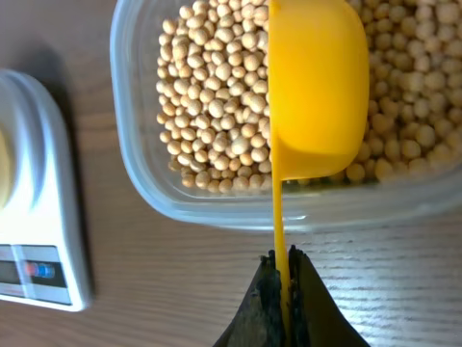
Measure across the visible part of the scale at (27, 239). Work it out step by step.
True size: about 21.6 cm
Opposite edges: (3, 71), (37, 305)
Apparent size = sqrt((37 - 3)^2 + (305 - 71)^2) = 236 px
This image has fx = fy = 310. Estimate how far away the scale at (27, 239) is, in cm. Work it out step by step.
Distance from the camera = focal length * true size / apparent size = 310 * 21.6 / 236 = 28.4 cm
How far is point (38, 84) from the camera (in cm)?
27.3
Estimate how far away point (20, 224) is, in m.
0.281
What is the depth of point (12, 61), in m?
0.316
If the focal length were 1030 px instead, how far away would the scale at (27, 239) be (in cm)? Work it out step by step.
Distance from the camera = focal length * true size / apparent size = 1030 * 21.6 / 236 = 94.3 cm
